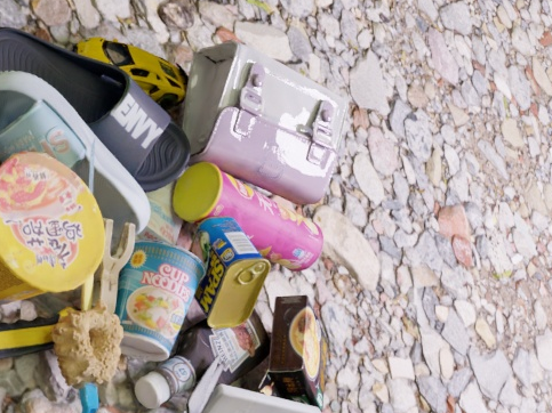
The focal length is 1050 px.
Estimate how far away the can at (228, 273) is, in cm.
118.7
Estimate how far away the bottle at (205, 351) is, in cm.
119.4
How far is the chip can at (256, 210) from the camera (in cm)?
126.6
